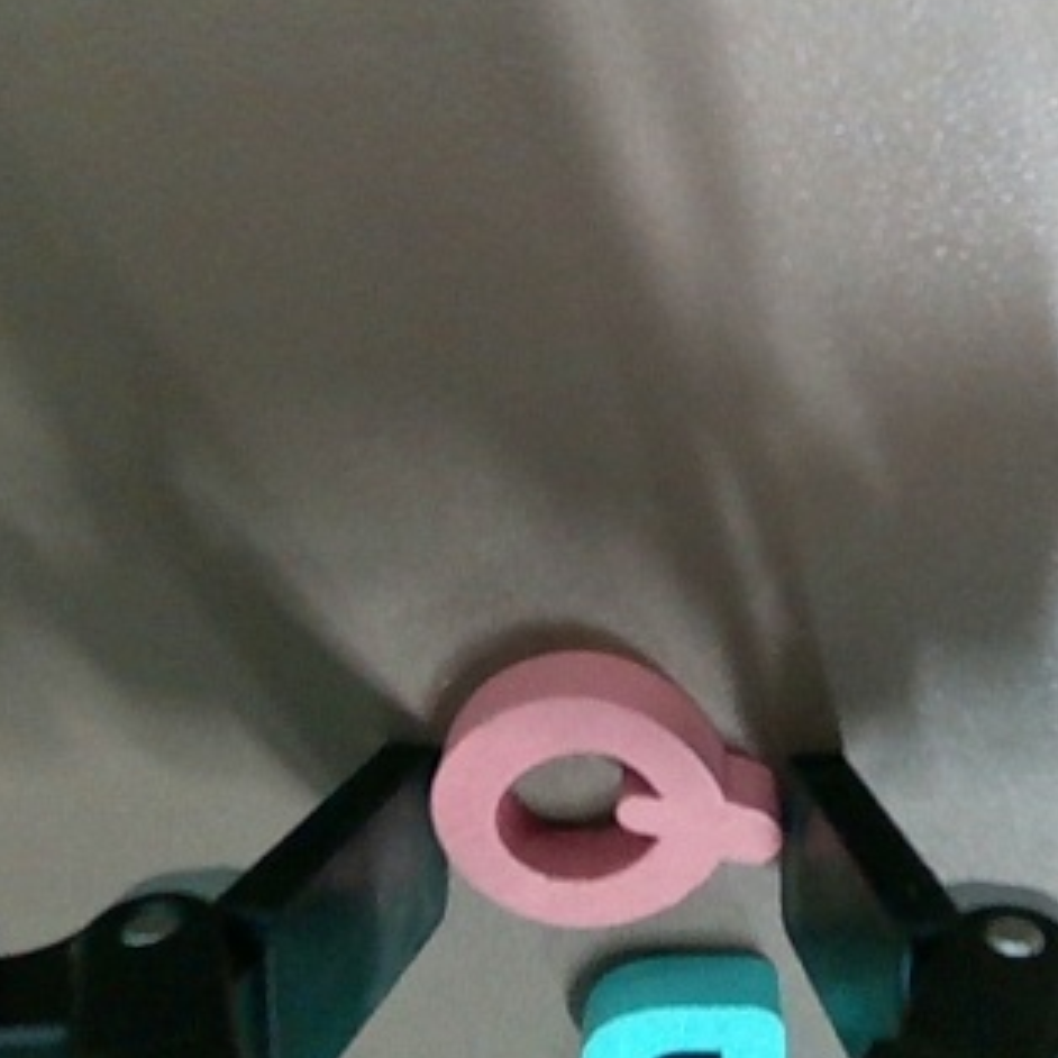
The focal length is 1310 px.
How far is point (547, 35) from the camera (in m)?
0.117
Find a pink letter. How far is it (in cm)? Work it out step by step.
Position in the image: (699, 806)
Edge pixels: (450, 853), (712, 729)
Apparent span = sqrt((712 - 450)^2 + (853 - 729)^2) = 290 px
Physical span: about 3.2 cm
Distance from the camera = focal length * physical span / apparent span = 1310 * 3.2 / 290 = 14.5 cm
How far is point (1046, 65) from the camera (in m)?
0.118
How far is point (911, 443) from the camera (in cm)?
13.3
